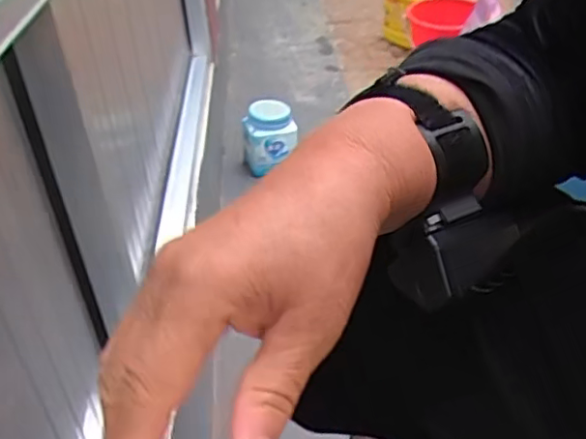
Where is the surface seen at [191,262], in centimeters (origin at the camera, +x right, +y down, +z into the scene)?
(-3.3, 1.4, 20.3)

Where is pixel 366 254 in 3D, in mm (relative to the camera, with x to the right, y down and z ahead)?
(27, 13, 229)

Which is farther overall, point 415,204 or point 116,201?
point 116,201

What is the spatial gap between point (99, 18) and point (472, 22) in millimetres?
1149

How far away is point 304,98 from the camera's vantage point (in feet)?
4.613

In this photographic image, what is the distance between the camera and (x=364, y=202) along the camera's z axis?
231mm

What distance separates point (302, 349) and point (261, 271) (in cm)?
3.1

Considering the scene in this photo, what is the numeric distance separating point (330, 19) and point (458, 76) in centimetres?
197.1

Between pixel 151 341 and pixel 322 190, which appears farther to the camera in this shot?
pixel 322 190

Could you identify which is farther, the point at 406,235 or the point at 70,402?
the point at 70,402

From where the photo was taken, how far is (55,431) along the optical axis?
0.735 metres

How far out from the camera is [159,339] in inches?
7.78

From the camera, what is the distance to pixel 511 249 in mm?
314

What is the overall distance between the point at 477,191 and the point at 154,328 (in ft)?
0.591

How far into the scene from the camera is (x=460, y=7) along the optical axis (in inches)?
78.34

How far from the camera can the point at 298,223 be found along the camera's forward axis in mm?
215

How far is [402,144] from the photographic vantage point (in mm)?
254

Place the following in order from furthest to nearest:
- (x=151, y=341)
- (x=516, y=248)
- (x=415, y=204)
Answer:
(x=516, y=248)
(x=415, y=204)
(x=151, y=341)

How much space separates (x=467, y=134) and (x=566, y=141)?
0.090 metres

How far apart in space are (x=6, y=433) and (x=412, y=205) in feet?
2.025

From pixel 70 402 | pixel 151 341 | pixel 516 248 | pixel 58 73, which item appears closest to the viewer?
pixel 151 341

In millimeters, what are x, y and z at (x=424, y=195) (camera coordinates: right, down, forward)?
(59, -11, 274)

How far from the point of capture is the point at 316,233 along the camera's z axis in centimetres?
21.4
